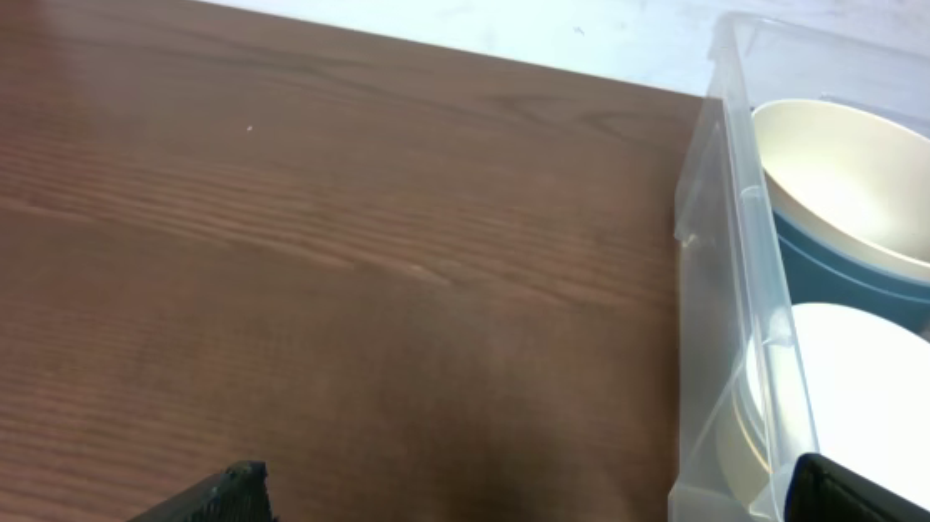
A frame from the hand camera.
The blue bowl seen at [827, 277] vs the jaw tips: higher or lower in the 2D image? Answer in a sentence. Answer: In the 2D image, the blue bowl seen at [827, 277] appears higher than the jaw tips.
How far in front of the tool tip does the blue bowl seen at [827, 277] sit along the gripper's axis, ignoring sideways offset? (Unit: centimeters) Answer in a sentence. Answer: To be level with the blue bowl seen at [827, 277], the gripper must still advance 19.3 centimeters.
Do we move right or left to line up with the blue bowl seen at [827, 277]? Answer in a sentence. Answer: The blue bowl seen at [827, 277] lies to the gripper's right.
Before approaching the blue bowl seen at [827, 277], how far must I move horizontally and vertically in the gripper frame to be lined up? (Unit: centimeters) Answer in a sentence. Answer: The sideways and vertical offset from the gripper's axis to the blue bowl seen at [827, 277] is 16.6 centimeters to the right and 4.7 centimeters down.
